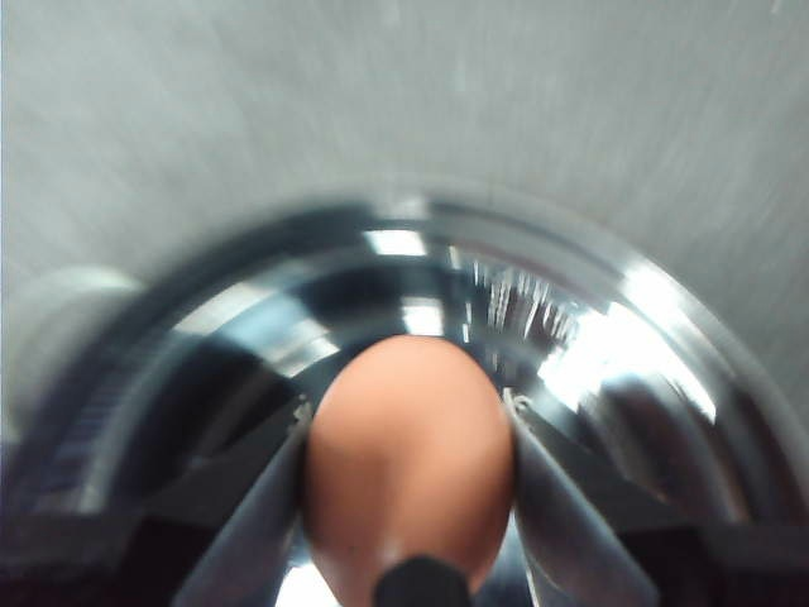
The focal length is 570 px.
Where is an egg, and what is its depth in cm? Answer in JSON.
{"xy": [408, 471], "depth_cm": 10.2}
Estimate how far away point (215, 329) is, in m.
0.192
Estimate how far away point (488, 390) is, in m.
0.123
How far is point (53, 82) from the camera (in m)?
0.406
